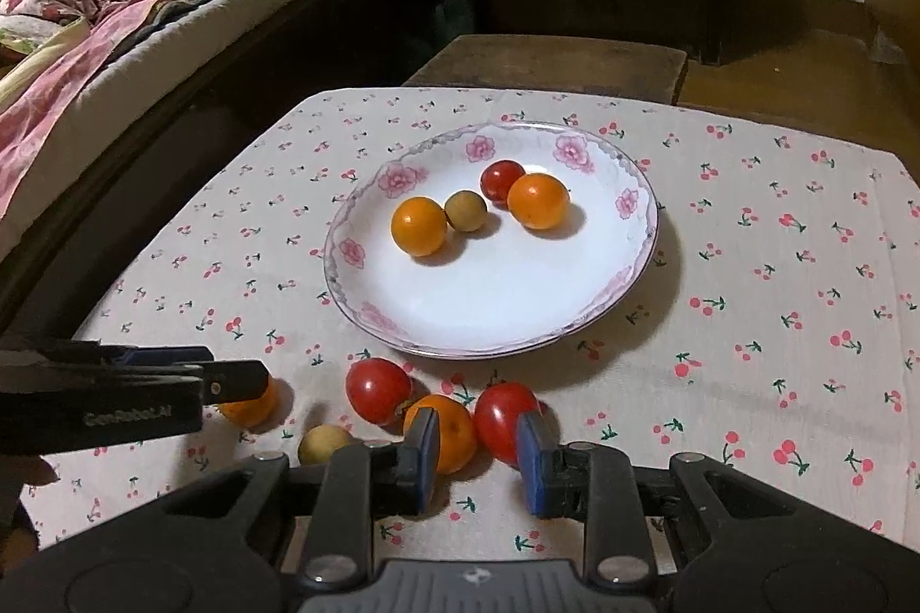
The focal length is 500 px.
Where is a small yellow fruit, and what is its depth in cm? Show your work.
Pixel: (466, 210)
Opposite edges: (465, 190), (465, 232)
Size in pixels = 232 − 190 = 42 px
Real size ≈ 2.5 cm
Depth = focal length × real size ÷ size in pixels = 500 × 2.5 ÷ 42 = 29.8 cm
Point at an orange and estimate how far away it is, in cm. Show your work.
Pixel: (536, 201)
Opposite edges: (509, 191), (566, 211)
Size in pixels = √((566 − 509)² + (211 − 191)²) = 60 px
Real size ≈ 3.5 cm
Depth = focal length × real size ÷ size in pixels = 500 × 3.5 ÷ 60 = 29.2 cm
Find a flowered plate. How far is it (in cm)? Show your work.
Pixel: (503, 289)
Opposite edges: (328, 285), (653, 194)
Size in pixels = √((653 − 328)² + (285 − 194)²) = 337 px
Real size ≈ 18.3 cm
Depth = focal length × real size ÷ size in pixels = 500 × 18.3 ÷ 337 = 27.2 cm
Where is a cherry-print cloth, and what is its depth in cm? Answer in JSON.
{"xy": [781, 337], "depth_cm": 22.2}
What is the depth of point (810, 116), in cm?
77.0
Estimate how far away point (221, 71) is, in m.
0.47
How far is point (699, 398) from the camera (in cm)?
21.5
